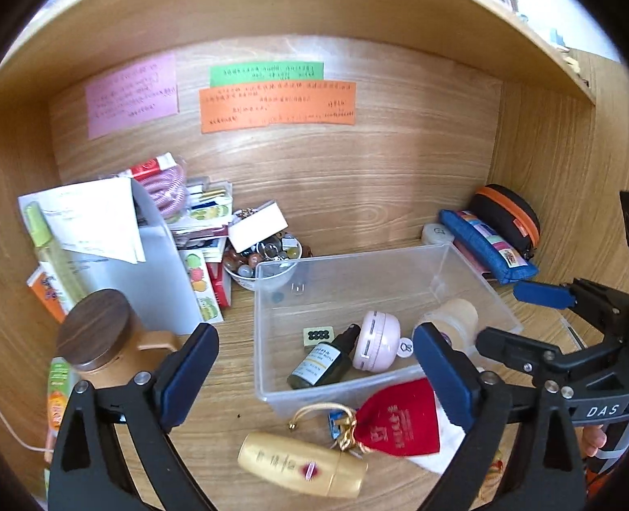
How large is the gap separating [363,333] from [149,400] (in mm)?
188

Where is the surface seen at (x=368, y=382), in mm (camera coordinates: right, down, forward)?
(40, 94, 165)

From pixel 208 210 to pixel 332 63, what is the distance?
0.248 metres

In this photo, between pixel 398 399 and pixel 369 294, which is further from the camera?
pixel 369 294

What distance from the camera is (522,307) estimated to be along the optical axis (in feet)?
0.979

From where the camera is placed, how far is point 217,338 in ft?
0.349

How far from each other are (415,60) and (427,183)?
0.219 metres

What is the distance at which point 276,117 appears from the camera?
0.292 meters

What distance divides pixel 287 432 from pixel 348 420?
0.064 meters

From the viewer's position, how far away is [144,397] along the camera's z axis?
54 mm

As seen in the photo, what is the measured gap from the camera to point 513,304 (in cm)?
30.8

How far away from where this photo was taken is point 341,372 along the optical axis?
0.215 m

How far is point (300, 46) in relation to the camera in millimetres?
235

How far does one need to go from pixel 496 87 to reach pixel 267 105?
0.436 meters

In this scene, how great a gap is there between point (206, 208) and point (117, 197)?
0.404 ft

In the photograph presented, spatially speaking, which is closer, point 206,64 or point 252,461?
point 252,461

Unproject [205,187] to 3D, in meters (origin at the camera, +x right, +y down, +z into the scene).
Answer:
(-0.136, -0.085, 0.283)

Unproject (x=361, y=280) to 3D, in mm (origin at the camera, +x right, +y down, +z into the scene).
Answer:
(61, 32, 316)

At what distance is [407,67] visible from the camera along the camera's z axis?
276 mm

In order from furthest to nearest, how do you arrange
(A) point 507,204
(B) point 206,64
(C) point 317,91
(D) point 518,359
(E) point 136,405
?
1. (A) point 507,204
2. (C) point 317,91
3. (B) point 206,64
4. (D) point 518,359
5. (E) point 136,405

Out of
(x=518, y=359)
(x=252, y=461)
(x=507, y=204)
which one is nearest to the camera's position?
(x=518, y=359)

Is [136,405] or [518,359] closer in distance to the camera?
[136,405]

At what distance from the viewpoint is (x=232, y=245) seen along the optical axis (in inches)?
11.71
